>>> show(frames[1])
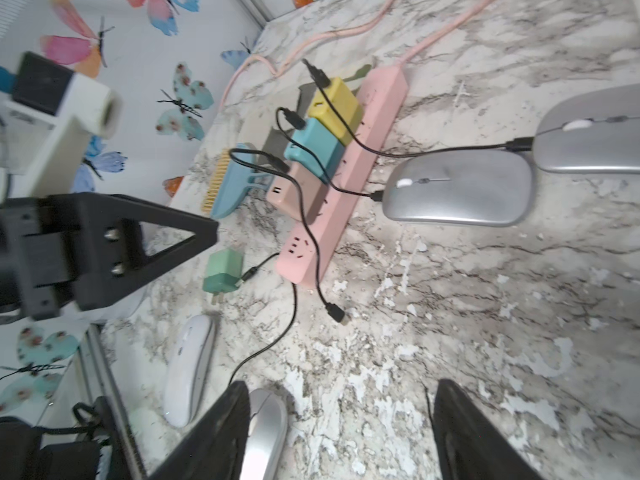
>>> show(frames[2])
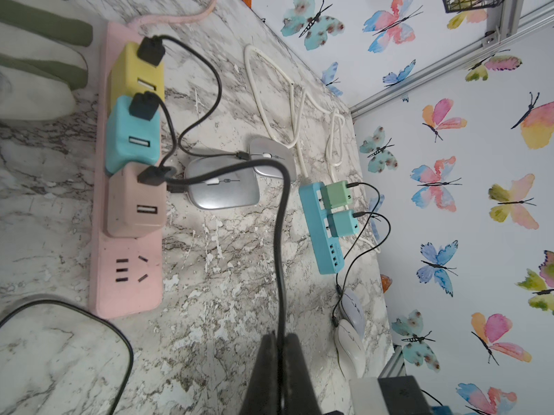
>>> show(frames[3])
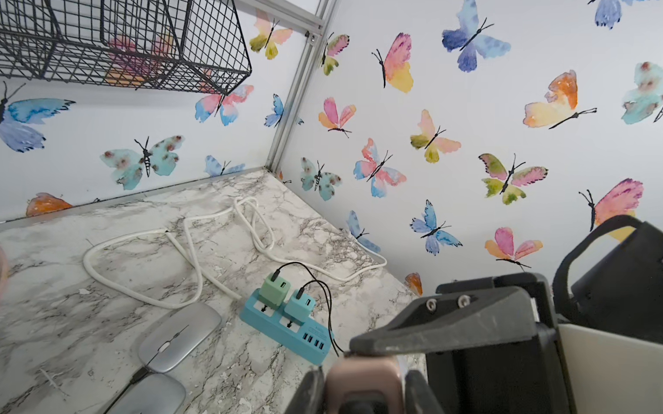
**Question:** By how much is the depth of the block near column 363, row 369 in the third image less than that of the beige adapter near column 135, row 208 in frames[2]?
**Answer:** 59 millimeters

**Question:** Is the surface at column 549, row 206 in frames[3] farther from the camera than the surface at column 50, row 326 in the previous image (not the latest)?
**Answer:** yes

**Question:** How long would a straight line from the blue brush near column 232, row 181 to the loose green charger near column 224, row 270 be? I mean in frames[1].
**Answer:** 158 millimeters

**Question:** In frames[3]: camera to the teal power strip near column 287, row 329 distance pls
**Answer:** 489 millimeters

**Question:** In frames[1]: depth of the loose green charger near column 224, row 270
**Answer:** 345 millimeters

